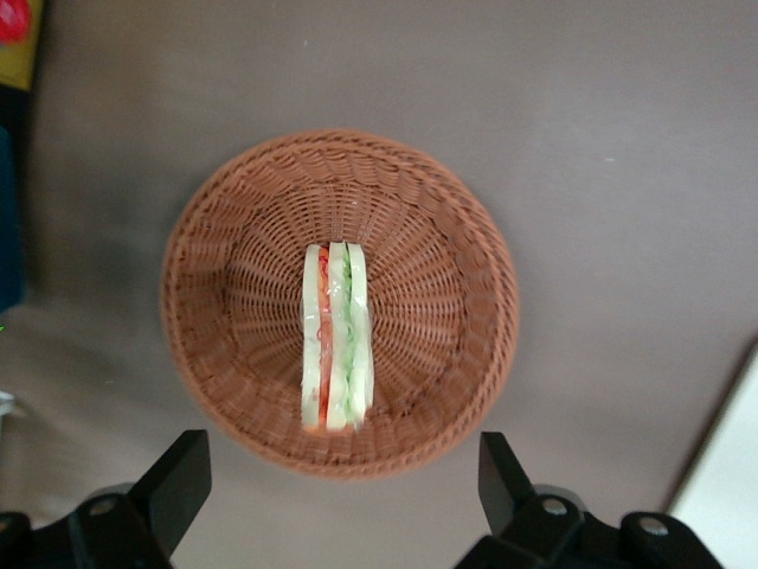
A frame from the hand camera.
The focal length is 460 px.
In the tool frame, the basket at (456, 296)'s up/down displacement from the approach line is 0.007 meters up.
To be in line with the basket at (456, 296), the fingertips should slide 0.078 meters to the right.
The approach-axis offset between the TCP and the basket at (456, 296) is 0.243 meters.
